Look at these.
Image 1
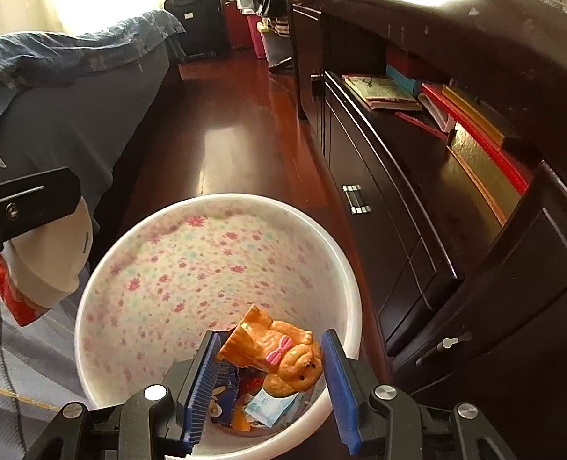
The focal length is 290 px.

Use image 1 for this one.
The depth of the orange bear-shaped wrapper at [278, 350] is 10 centimetres.
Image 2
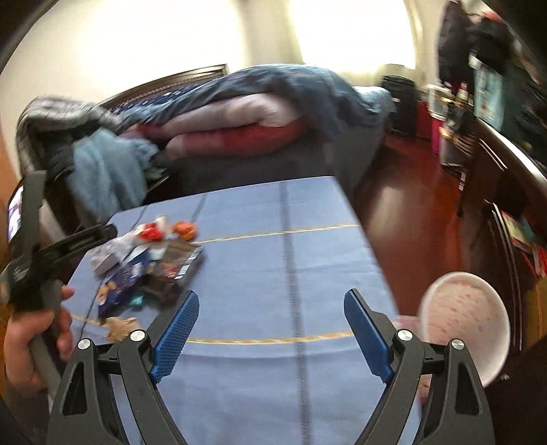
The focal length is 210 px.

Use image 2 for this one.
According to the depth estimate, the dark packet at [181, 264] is 25 centimetres from the camera.
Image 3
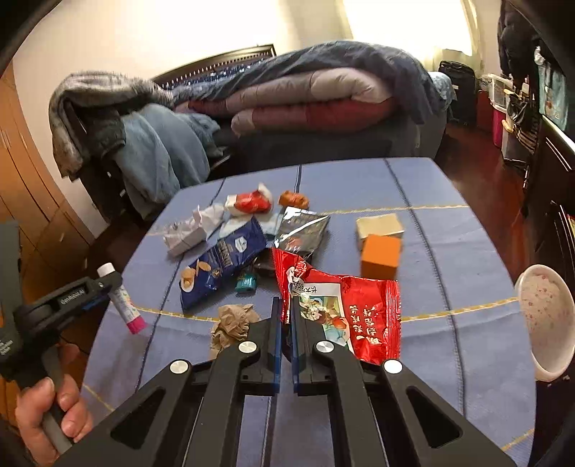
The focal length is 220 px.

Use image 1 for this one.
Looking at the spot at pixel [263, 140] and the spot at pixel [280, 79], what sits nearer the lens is the spot at pixel [263, 140].
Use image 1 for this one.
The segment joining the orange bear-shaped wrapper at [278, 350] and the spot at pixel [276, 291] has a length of 24 centimetres.
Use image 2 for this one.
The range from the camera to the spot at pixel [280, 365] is 17 centimetres.
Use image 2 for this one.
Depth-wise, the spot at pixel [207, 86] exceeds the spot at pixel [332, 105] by 11 centimetres.
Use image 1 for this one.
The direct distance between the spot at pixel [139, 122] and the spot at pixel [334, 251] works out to 112 centimetres.
